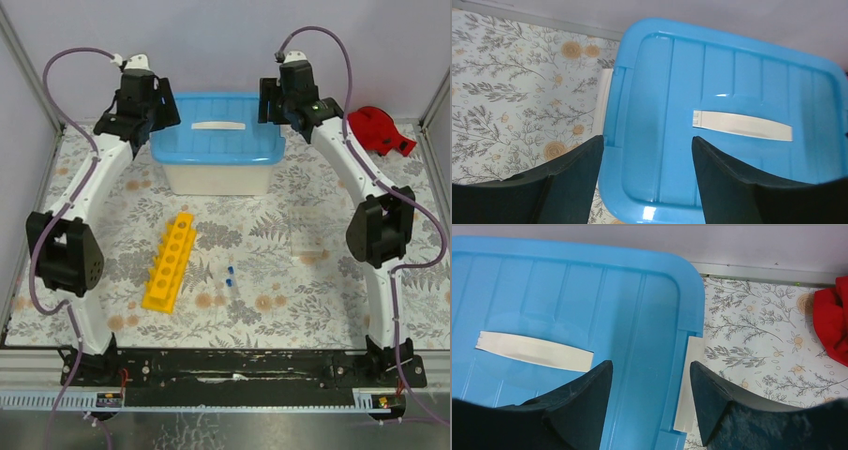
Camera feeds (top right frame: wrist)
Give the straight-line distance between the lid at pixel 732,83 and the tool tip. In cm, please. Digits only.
15.5
